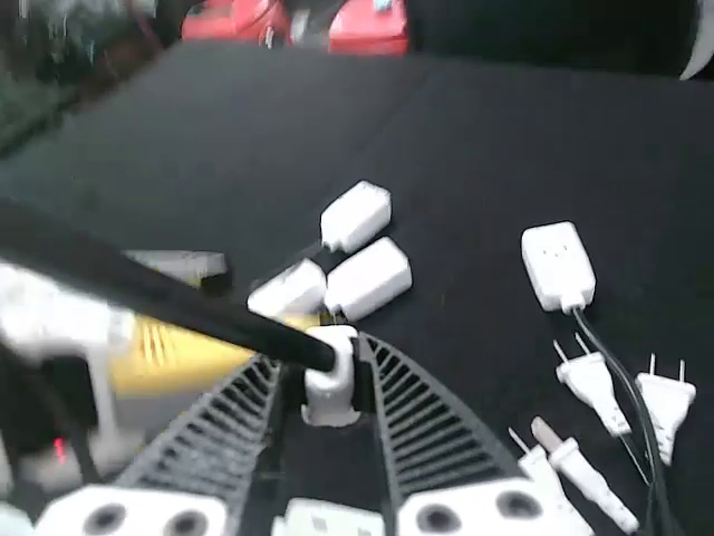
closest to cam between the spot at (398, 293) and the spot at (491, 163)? the spot at (398, 293)
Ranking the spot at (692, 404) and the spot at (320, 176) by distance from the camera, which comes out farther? the spot at (320, 176)
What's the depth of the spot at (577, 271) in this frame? 27.9 cm
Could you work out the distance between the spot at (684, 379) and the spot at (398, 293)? 15.7 cm
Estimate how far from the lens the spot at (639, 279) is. 28.6 cm
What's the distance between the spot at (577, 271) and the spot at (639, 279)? 3.9 cm
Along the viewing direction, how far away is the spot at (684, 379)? 24.5 cm
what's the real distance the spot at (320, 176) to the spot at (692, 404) 29.6 cm
